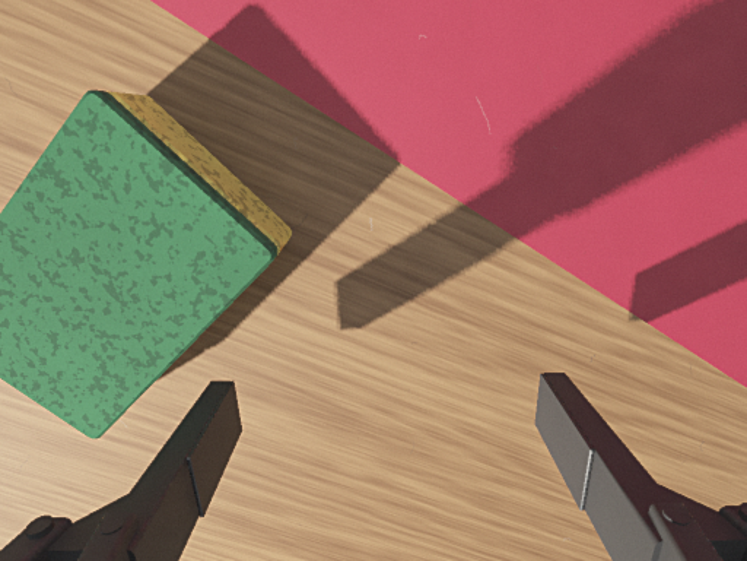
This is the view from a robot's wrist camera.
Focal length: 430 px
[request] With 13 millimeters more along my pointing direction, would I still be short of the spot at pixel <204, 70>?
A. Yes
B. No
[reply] A. Yes
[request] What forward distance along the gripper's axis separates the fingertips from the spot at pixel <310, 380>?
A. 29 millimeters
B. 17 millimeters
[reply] A. 29 millimeters
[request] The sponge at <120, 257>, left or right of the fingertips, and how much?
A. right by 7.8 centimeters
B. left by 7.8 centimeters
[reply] B. left by 7.8 centimeters
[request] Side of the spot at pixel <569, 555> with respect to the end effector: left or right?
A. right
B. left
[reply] A. right
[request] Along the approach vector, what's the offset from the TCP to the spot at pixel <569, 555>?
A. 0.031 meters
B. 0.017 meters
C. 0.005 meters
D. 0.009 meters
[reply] A. 0.031 meters
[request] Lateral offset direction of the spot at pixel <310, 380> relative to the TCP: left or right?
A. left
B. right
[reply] A. left
